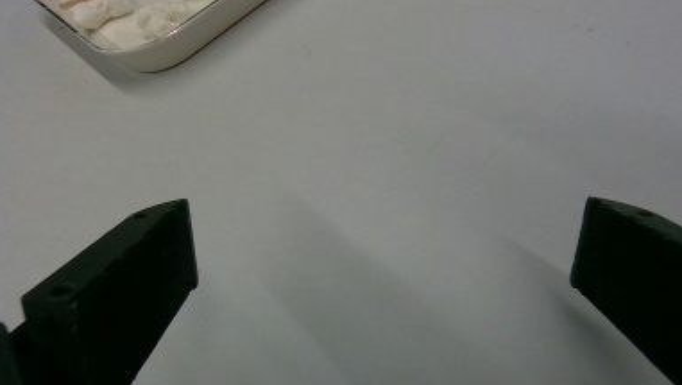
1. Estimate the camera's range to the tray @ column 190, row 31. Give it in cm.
The range from the camera to the tray @ column 190, row 31 is 17.6 cm.
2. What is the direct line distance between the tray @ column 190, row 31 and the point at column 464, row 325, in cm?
The distance of the tray @ column 190, row 31 from the point at column 464, row 325 is about 16.6 cm.
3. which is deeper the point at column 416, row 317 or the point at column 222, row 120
Looking at the point at column 416, row 317 and the point at column 222, row 120, the one further back is the point at column 222, row 120.
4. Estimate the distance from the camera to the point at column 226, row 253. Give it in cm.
The estimated depth of the point at column 226, row 253 from the camera is 12.8 cm.
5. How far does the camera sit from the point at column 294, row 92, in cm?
Measured from the camera, the point at column 294, row 92 is 16.3 cm away.
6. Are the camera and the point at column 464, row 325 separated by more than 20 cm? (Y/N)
N
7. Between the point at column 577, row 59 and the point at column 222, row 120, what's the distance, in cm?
The point at column 577, row 59 and the point at column 222, row 120 sit about 14.2 cm from each other.
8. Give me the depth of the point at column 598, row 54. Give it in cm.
The z-distance from the camera to the point at column 598, row 54 is 14.5 cm.
